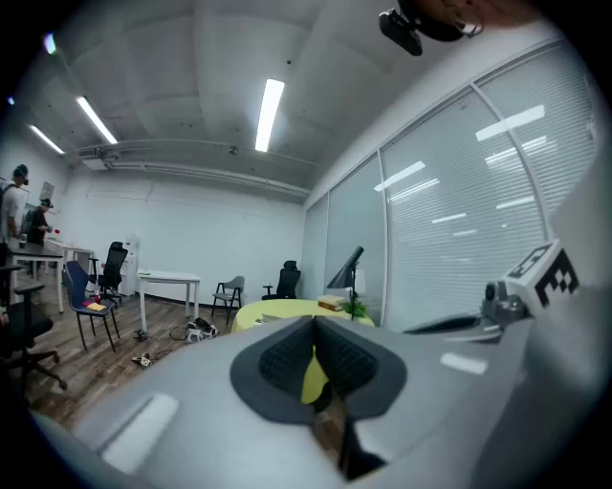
Give the depth of point (338,254) relative to the camera.
A: 0.49 m
B: 0.25 m
C: 0.95 m
D: 1.85 m
D
By what amount is point (297,237) deeper than point (288,135)?
A: 4.00 m
B: 8.44 m
C: 1.90 m
D: 0.90 m
D
What distance is point (288,132) from the camera at?
A: 1.16 m
B: 0.25 m
C: 2.48 m
D: 0.54 m
C
Okay, how far behind point (405,225) does point (323,198) sit?
A: 1.53 m
B: 3.30 m
A
Please give distance of point (405,225) from point (288,135).
A: 1.36 m
B: 6.01 m
C: 12.64 m
D: 2.85 m
D
Depth to point (334,147), please.
A: 3.52 m
B: 2.38 m
B
